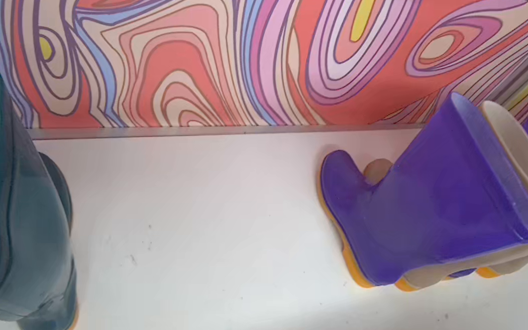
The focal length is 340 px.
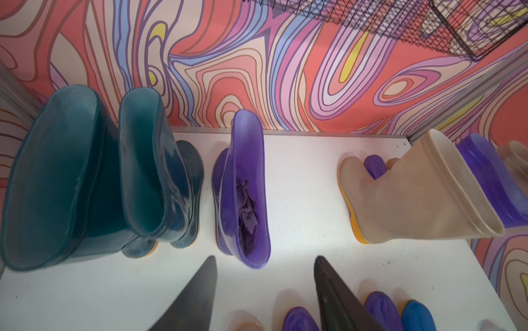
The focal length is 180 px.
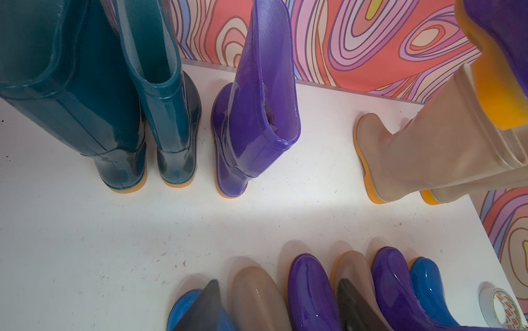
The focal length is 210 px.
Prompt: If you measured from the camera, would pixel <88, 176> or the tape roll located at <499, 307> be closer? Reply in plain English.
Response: That's pixel <88, 176>.

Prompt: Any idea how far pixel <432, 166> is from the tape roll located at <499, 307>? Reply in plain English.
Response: Looks like 16.5 in.

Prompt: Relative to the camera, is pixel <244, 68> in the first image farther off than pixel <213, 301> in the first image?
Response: Yes

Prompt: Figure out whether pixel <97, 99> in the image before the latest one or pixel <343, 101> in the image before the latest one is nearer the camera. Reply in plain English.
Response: I'd say pixel <97, 99> in the image before the latest one.

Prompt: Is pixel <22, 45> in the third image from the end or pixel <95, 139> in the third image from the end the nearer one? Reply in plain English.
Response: Pixel <22, 45> in the third image from the end is nearer.

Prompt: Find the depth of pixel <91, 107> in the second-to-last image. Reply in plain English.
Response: Approximately 8.2 in.

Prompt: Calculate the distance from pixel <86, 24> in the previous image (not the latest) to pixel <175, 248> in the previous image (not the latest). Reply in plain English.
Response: About 16.6 in.

